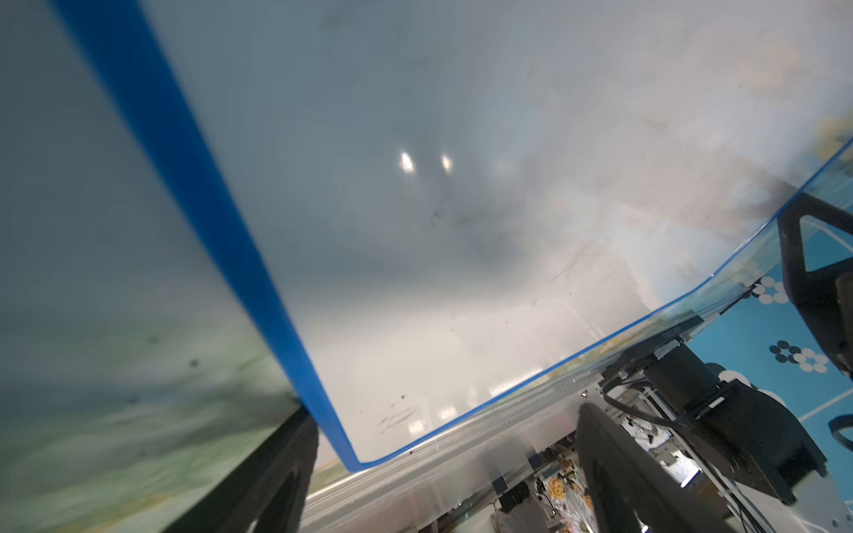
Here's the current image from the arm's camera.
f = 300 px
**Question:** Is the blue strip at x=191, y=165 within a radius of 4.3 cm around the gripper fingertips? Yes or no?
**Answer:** no

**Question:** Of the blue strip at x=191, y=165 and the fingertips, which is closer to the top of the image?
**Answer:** the blue strip at x=191, y=165

